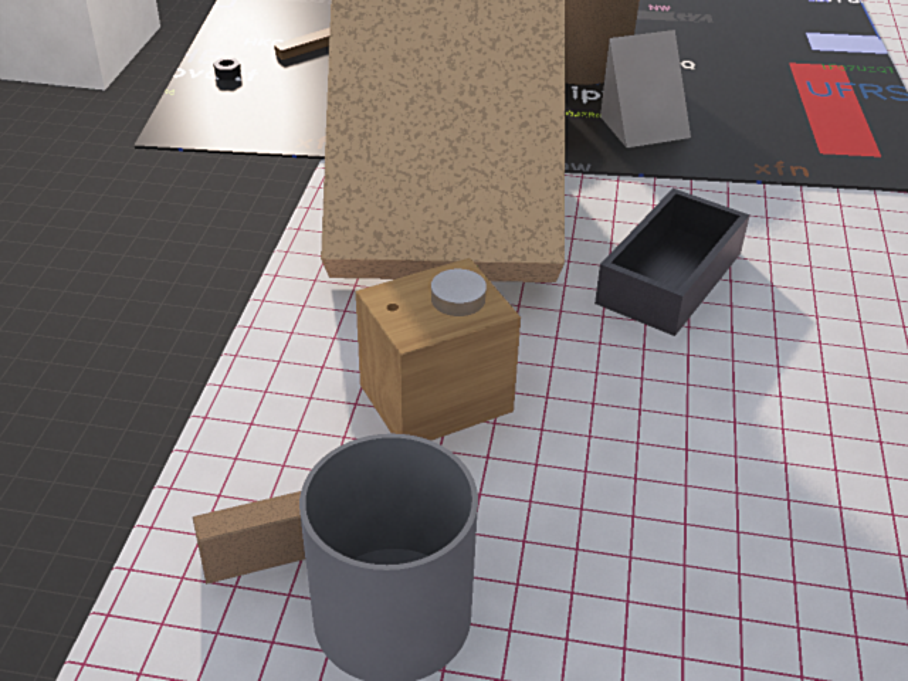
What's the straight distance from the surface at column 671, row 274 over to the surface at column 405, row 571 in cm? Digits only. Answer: 33.1
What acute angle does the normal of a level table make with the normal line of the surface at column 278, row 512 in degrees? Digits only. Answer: 1
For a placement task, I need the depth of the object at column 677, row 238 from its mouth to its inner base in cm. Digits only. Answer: 2.6
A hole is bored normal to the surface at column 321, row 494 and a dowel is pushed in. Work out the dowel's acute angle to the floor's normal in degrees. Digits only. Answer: 90
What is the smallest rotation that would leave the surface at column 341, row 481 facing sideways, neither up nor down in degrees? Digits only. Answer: 0
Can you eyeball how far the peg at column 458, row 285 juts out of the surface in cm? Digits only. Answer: 0.9
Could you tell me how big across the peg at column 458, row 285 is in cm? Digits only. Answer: 2.8
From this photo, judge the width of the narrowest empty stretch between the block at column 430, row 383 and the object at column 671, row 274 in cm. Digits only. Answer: 9.0
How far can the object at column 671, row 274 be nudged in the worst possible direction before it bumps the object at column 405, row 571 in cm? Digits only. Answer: 21.4
